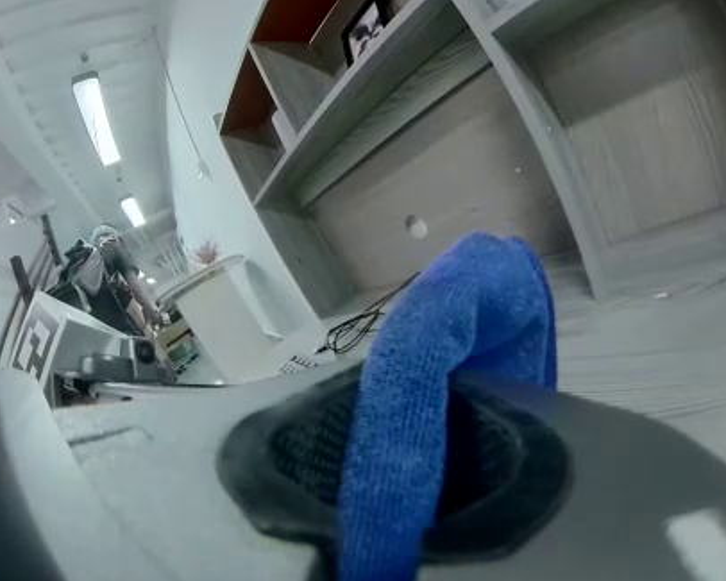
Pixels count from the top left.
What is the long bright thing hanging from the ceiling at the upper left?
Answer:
A ceiling light
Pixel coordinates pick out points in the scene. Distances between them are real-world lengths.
Tell me the distance between point x=385, y=163 and point x=458, y=303.
Answer:
approx 0.441 metres
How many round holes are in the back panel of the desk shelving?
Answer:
One
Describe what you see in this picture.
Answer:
A tilted wide-angle view of an office-like room shows a blue cloth held by a dark gripper over a pale desk, with wooden shelves, black cables and a person in the background.
Roughly how far is point x=396, y=446 from point x=442, y=336 in the actual scene?
Answer:
About 0.034 metres.
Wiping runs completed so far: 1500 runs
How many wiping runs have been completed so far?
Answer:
1500 wiping runs have been completed so far.
Is point x=444, y=34 further away from the camera than point x=396, y=446? Write 1 for yes and 0 for no.
Answer:
1
how far point x=592, y=79 from the blue cloth located at x=446, y=360
Answer:
About 0.348 metres, straight-line.
